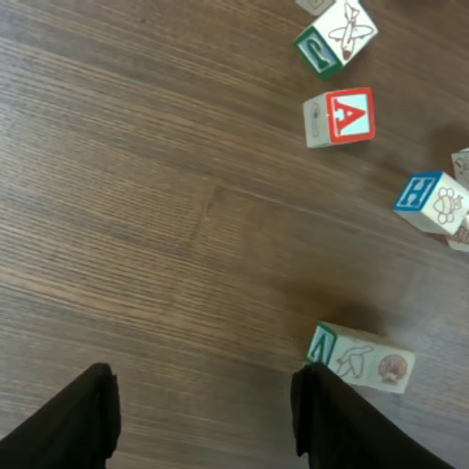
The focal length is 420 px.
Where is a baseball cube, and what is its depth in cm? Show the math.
Location: (360, 356)
Edges: (312, 342), (409, 375)
Size in the image = √((409 - 312)² + (375 - 342)²) = 102 px
Physical size ≈ 6.6 cm
Distance from the camera = focal length · physical size / size in the image = 420 · 6.6 / 102 = 27.2 cm
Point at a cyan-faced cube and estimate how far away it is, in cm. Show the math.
Location: (435, 201)
Edges: (407, 185), (462, 220)
Size in the image = √((462 - 407)² + (220 - 185)²) = 65 px
Physical size ≈ 4.1 cm
Distance from the camera = focal length · physical size / size in the image = 420 · 4.1 / 65 = 26.5 cm
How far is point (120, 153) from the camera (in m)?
0.253
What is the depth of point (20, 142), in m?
0.243
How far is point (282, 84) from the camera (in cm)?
26.8
